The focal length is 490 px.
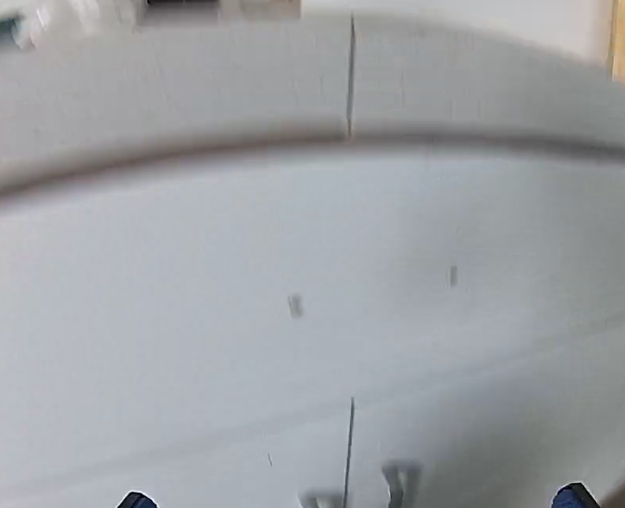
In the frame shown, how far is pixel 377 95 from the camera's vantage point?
0.635ft

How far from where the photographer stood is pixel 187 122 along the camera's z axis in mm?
170

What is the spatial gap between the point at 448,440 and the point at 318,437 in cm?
13.1

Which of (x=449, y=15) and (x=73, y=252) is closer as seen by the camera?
(x=73, y=252)

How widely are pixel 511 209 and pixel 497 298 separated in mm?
64

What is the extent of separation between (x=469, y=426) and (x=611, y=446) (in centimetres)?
39.7

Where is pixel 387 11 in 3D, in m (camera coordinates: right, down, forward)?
(0.118, -0.431, 0.771)

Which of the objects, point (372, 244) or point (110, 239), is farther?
point (372, 244)

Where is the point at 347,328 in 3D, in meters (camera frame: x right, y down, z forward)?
(0.018, 0.039, 0.253)

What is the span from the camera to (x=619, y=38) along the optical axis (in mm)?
855

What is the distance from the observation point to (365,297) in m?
0.247

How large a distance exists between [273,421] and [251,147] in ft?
0.523

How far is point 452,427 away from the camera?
0.354m

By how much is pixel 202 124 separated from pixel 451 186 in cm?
12.4

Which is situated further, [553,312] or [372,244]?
[553,312]

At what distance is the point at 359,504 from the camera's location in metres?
0.355

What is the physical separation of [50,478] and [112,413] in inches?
2.44

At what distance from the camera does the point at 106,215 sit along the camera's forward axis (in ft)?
0.572

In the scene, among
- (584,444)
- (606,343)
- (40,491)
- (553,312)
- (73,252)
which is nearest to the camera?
(73,252)

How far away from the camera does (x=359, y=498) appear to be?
351mm

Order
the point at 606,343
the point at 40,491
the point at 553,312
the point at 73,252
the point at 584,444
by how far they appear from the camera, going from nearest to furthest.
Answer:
the point at 73,252 → the point at 40,491 → the point at 553,312 → the point at 606,343 → the point at 584,444

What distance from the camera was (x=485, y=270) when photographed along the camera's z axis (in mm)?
273

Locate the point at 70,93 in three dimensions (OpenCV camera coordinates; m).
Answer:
(-0.083, -0.059, 0.147)
